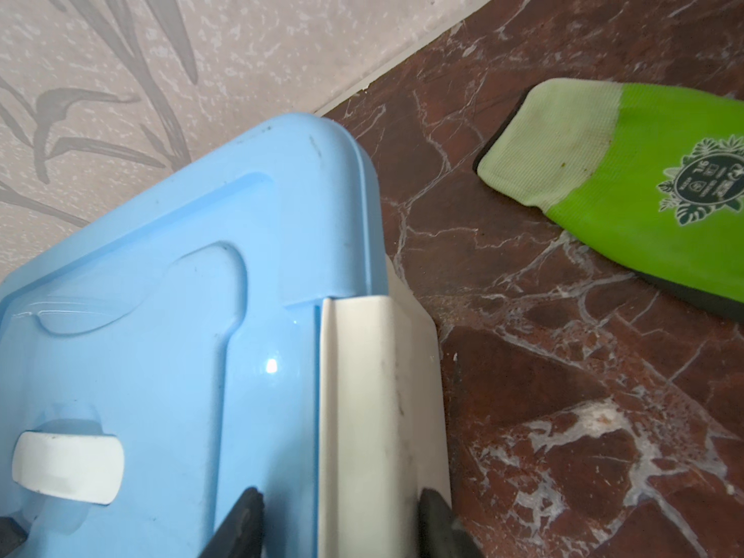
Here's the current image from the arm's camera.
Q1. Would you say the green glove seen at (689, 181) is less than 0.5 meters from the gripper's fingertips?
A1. Yes.

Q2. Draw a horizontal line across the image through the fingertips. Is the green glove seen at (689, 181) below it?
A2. No.

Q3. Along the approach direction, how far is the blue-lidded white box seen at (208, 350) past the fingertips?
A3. Around 0.040 meters.

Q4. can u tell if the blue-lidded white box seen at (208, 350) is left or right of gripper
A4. Left.

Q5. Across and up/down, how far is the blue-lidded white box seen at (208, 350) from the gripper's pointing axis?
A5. Left by 0.043 meters, up by 0.020 meters.

